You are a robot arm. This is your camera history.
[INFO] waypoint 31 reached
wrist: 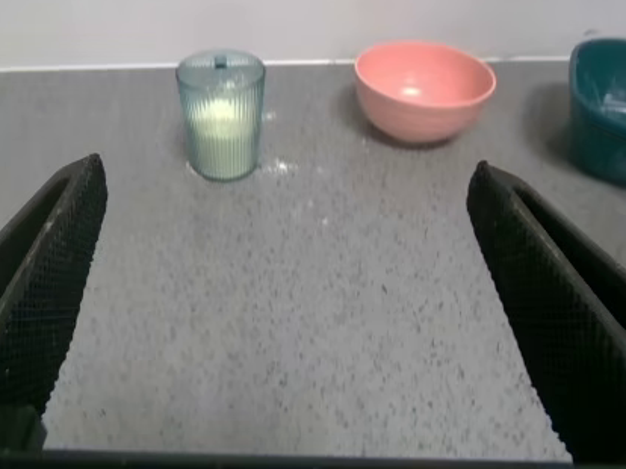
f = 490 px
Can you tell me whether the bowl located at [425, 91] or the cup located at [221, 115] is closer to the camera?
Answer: The cup.
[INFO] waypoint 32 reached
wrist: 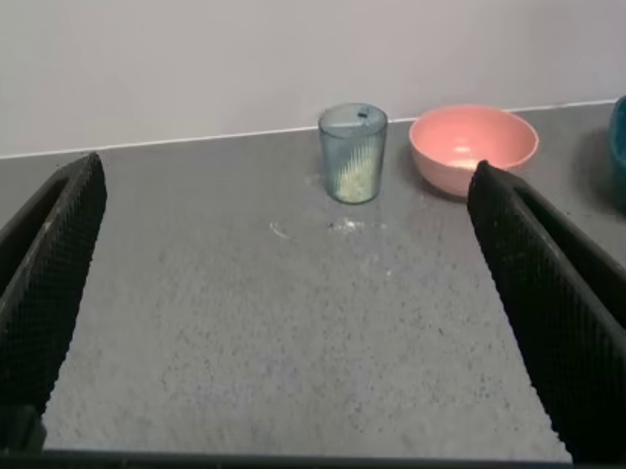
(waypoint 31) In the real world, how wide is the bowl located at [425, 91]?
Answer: 13.7 centimetres.
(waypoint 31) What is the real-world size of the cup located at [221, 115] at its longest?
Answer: 13.3 centimetres.
